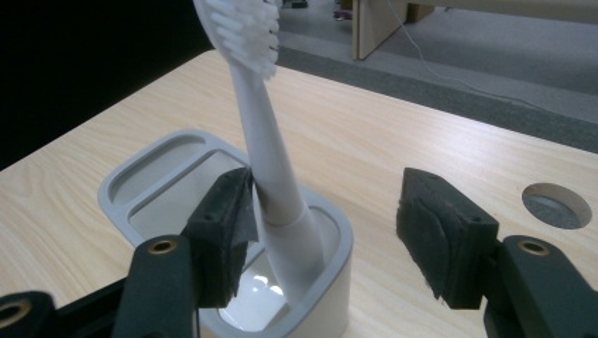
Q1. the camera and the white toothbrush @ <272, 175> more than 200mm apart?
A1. No

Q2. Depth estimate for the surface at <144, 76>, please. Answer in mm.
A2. About 763mm

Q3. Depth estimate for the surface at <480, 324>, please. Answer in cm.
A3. About 21.0cm

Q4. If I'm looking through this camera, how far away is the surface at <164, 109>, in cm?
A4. About 43.5cm

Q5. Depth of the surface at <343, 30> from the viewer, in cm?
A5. About 205.1cm

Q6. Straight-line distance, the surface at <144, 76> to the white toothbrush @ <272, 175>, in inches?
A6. About 32.1in

